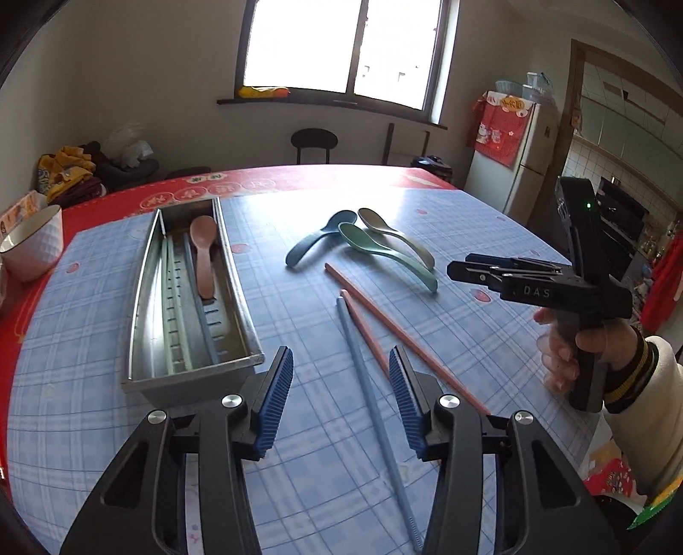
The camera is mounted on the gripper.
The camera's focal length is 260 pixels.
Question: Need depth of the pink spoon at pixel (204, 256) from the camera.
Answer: ~25.0cm

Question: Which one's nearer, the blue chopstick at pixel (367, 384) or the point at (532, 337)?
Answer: the blue chopstick at pixel (367, 384)

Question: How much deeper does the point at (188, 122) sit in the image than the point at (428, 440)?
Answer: ~85.6cm

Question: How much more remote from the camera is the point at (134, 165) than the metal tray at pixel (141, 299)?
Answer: ~55.4cm

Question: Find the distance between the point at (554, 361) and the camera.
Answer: ~17.9cm

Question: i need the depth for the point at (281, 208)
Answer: ~41.0cm

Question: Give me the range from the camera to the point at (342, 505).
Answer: ~11.4cm

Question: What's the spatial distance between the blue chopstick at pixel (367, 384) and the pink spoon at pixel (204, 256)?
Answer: ~20.4cm

